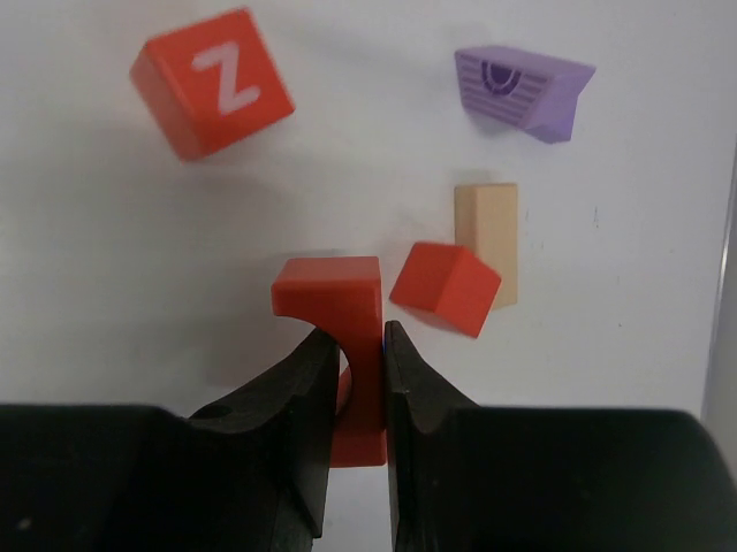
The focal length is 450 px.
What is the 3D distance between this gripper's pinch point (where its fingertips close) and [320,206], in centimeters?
5.2

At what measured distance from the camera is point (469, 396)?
0.23m

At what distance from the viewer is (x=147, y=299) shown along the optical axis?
140 mm

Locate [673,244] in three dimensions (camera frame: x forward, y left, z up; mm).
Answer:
(355, -233, 22)

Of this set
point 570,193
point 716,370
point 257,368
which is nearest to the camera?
point 257,368

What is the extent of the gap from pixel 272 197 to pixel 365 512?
144 millimetres

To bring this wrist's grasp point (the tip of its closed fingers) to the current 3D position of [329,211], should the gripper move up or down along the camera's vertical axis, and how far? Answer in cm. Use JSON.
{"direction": "up", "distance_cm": 4.3}

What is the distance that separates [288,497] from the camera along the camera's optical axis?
6.8 cm

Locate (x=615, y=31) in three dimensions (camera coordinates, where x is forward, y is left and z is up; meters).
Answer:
(0.276, -0.146, 0.149)

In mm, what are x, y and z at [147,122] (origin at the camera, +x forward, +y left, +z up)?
(135, 70, 45)

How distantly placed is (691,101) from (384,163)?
11.98 inches

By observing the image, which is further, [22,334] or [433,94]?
[433,94]

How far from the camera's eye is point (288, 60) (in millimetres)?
158

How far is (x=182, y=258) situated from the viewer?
0.14 m

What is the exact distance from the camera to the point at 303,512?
0.08 metres

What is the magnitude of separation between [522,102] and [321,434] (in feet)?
0.50

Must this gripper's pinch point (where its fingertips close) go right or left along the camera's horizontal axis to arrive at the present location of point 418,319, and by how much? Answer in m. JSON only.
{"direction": "right", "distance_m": 0.024}

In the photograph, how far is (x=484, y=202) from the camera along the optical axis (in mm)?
203

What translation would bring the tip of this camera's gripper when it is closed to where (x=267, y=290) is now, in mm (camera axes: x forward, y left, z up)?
(14, 34, 13)

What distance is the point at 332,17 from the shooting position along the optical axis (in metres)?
0.17

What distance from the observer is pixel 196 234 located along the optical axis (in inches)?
5.78

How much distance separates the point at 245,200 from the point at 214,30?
0.06m

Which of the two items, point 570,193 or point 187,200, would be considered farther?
point 570,193

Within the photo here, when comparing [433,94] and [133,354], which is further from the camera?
[433,94]

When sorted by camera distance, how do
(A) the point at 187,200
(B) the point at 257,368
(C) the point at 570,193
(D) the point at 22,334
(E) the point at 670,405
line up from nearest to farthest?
1. (D) the point at 22,334
2. (A) the point at 187,200
3. (B) the point at 257,368
4. (C) the point at 570,193
5. (E) the point at 670,405

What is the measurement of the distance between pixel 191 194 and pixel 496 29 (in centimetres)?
16.6
